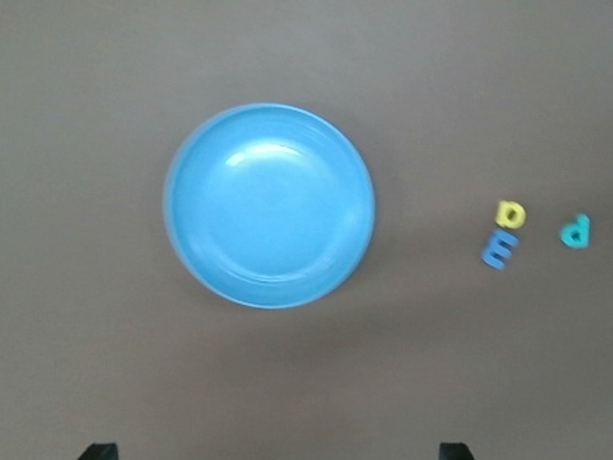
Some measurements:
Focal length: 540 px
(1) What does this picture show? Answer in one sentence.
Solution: A round blue plate sits on a plain grey-brown surface with three small colourful letter shapes off to its right.
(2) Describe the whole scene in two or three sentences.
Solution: The view looks down on a plain grey-brown surface with an empty, shiny blue plate left of centre. To the right are three small letter shapes, one yellow, one blue and one teal. Two dark tips, probably parts of the gripper, show at the bottom edge.
(3) For this image, determine the depth of pixel (328, 178). Report lengths in cm. Just the number.
Solution: 53.2
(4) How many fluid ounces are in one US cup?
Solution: 8 fluid ounces
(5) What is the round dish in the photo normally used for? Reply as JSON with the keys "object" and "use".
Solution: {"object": "plate", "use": "holding or serving food"}
